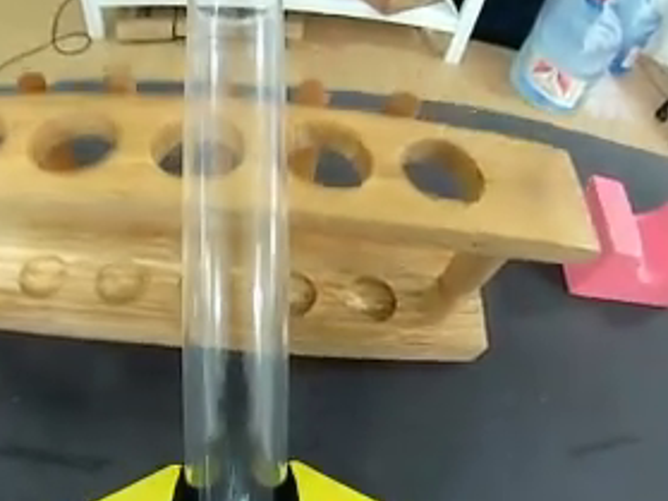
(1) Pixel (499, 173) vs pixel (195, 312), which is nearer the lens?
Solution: pixel (195, 312)
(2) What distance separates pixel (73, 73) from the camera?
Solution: approx. 126.2 cm
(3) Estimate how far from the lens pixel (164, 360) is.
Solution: approx. 16.9 cm
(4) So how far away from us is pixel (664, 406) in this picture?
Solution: approx. 20.3 cm
